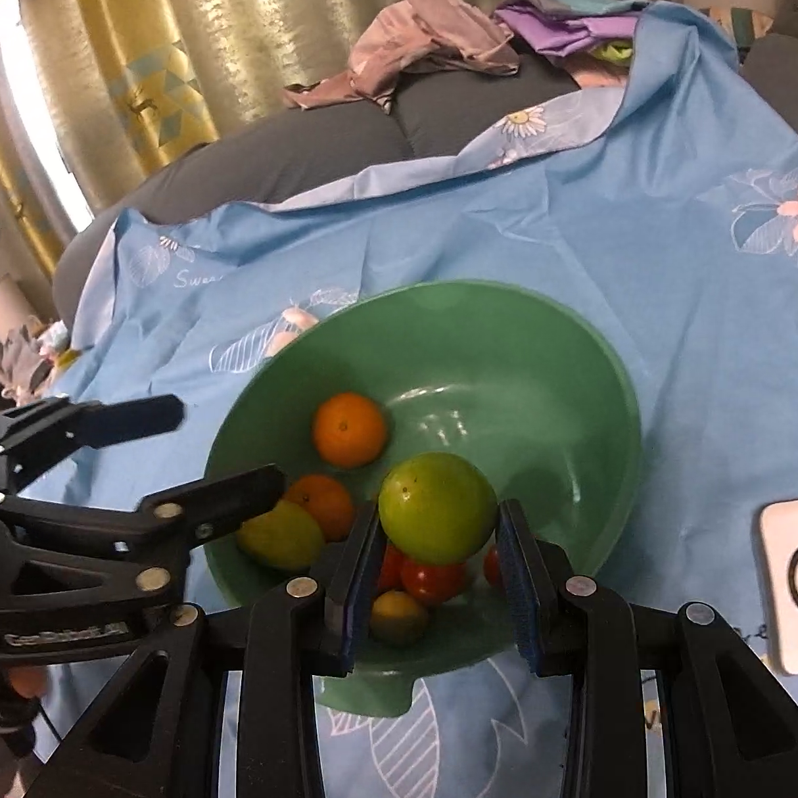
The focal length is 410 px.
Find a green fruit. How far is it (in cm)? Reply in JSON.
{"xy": [437, 505], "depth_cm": 10.0}
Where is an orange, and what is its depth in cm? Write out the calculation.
Location: (349, 431)
Edge pixels: (313, 442), (384, 418)
Apparent size = sqrt((384 - 313)**2 + (442 - 418)**2) = 75 px
Real size ~ 4.6 cm
Distance = focal length * real size / apparent size = 410 * 4.6 / 75 = 25.1 cm
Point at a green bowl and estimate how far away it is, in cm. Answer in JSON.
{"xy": [495, 375], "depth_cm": 24.5}
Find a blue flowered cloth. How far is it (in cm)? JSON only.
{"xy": [667, 206], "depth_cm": 40.8}
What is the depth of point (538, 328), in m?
0.21
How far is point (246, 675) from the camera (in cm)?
5.1
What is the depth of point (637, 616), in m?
0.07
